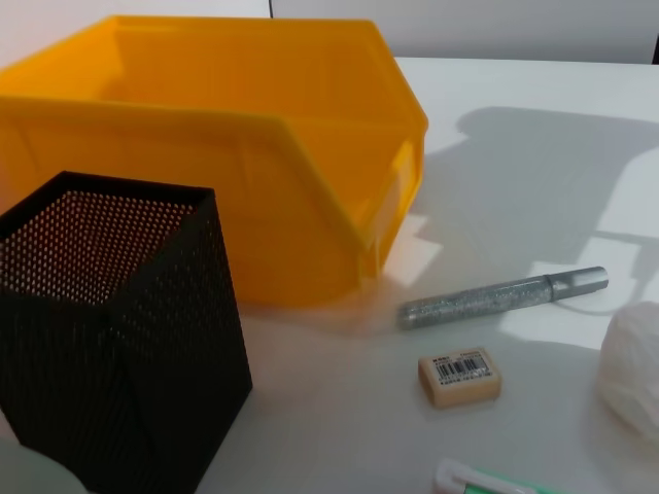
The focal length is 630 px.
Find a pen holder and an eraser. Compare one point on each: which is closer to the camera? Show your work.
Pen holder: pixel (127, 381), depth ≈ 20.5 cm
Eraser: pixel (458, 378), depth ≈ 28.2 cm
Compare the depths: 20.5 < 28.2
Closer: pen holder
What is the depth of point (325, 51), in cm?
38.1
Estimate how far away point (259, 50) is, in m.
0.395
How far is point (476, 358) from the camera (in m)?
0.291
